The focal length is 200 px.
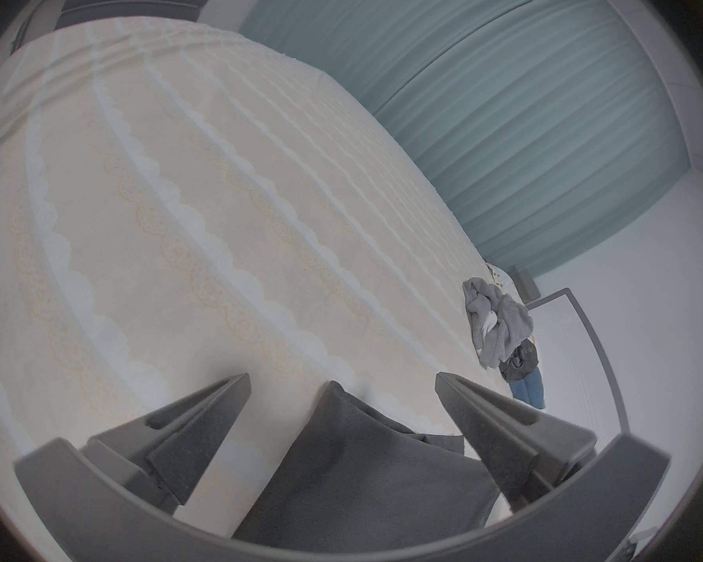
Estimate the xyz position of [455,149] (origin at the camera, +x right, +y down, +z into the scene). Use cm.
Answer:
(68.4, -85.3, 110.3)

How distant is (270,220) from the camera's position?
0.492 feet

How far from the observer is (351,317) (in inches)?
6.55

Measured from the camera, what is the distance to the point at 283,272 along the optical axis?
139mm

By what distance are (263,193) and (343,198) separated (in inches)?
4.36

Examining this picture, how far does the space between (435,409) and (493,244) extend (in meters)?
1.570

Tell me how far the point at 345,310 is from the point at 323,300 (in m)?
0.023

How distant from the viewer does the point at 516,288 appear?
1300 millimetres

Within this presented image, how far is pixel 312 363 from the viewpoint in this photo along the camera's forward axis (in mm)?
126

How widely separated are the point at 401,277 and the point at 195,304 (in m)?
0.221

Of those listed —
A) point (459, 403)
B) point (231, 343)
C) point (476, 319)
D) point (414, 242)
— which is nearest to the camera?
point (459, 403)

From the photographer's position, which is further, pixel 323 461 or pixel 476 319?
pixel 476 319

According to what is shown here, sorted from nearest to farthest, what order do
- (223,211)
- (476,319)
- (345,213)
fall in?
(223,211)
(345,213)
(476,319)

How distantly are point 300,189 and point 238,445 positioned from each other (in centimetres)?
21.1

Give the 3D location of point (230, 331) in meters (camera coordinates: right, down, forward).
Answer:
(-0.066, 0.028, 0.099)

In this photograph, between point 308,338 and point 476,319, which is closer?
point 308,338

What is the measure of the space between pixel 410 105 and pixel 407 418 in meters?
1.567

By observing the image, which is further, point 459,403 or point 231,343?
point 231,343

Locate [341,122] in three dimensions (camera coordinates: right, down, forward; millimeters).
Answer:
(-20, -380, 412)

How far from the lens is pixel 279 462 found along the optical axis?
84mm

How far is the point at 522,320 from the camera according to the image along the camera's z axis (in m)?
0.375

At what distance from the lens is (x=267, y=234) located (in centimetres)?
14.3

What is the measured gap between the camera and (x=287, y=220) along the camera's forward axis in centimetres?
16.2
